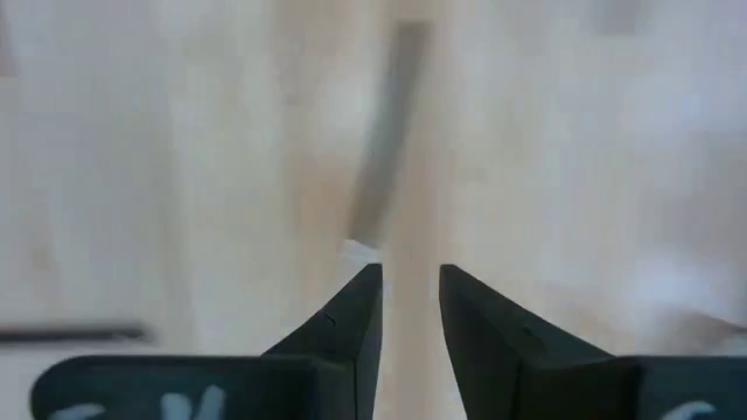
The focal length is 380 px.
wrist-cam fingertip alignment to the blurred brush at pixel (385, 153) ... 0.2 in left, then 0.7 in up.
